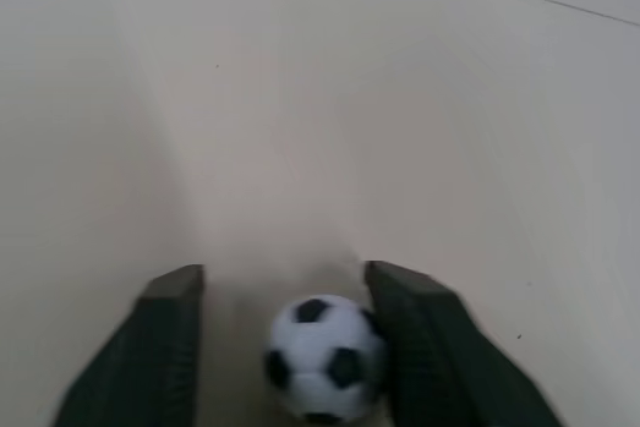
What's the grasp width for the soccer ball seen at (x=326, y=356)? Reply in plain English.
Approximately 20 mm.

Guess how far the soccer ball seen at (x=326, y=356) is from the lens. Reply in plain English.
It's about 76 mm away.

